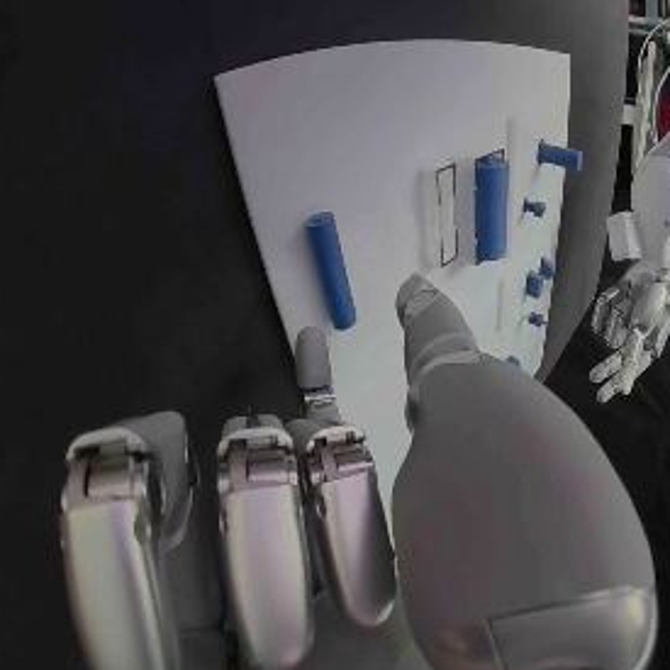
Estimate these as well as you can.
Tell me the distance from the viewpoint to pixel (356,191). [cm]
Looks like 17.6 centimeters.
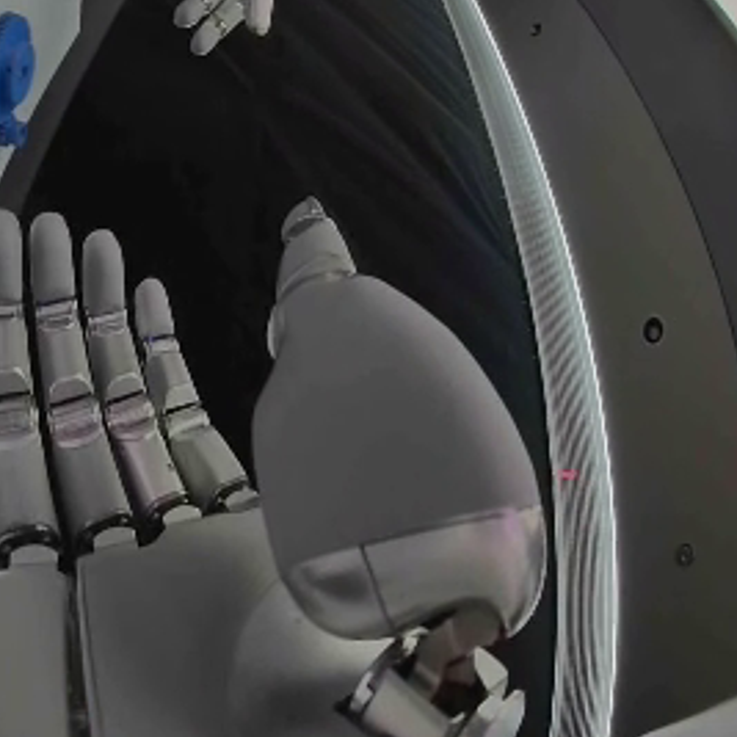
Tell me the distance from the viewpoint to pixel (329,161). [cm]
Looks like 90.0 centimeters.
